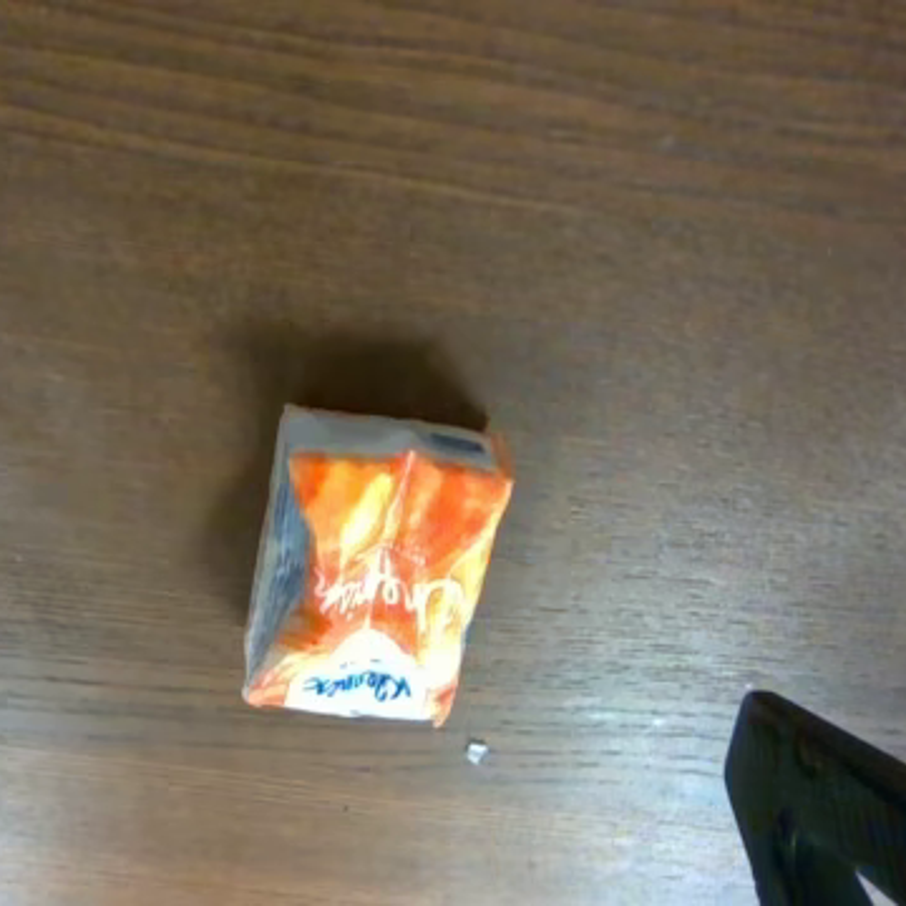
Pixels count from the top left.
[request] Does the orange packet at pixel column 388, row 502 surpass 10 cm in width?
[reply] No.
